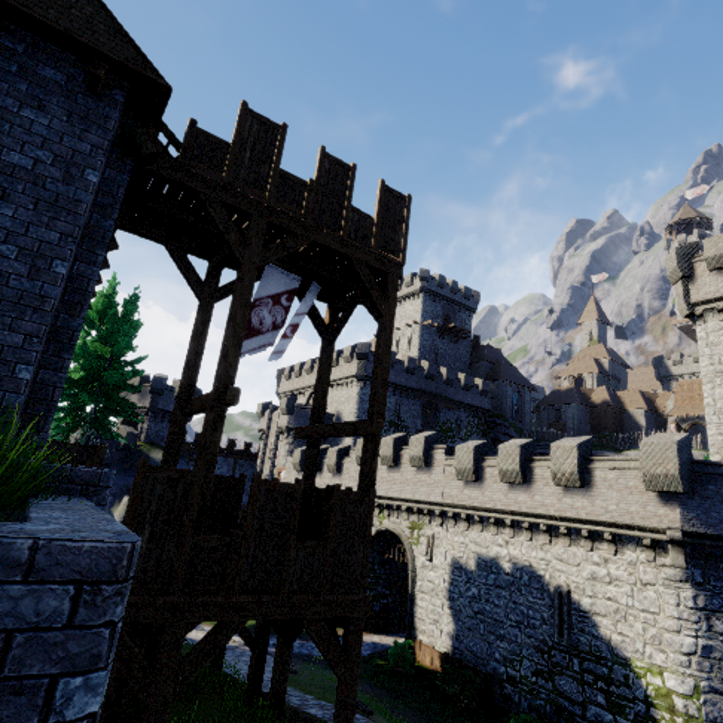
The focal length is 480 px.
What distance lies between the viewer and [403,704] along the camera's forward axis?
20777mm

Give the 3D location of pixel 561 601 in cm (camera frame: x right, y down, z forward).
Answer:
(864, 1032, 2101)

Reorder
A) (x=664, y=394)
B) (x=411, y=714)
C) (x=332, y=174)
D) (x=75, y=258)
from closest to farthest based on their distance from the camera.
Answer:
(x=75, y=258) → (x=332, y=174) → (x=411, y=714) → (x=664, y=394)

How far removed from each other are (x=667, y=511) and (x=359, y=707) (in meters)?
12.9

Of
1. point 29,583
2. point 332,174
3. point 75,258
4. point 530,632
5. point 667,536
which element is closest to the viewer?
point 29,583

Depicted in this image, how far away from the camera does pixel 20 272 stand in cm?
624

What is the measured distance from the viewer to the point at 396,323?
2710 inches

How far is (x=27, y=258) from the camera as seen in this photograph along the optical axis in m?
6.31

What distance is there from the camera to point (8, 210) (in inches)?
247

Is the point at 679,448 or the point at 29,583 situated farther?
the point at 679,448

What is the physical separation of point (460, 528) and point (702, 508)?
12016 millimetres

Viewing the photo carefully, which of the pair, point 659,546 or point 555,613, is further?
point 555,613

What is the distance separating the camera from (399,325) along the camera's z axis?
68.1 metres

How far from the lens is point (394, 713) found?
764 inches

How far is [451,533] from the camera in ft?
88.8

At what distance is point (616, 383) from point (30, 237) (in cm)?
8150

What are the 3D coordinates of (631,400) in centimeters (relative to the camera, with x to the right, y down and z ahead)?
(3775, 536, 6685)

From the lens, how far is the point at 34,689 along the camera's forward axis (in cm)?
212

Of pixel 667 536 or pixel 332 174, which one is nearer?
pixel 332 174

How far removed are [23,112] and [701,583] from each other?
76.1 feet

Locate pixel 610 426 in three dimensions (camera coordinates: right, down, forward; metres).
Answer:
(33.76, 8.62, 64.93)

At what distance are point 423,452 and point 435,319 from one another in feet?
128

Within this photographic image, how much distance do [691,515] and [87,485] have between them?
1996cm
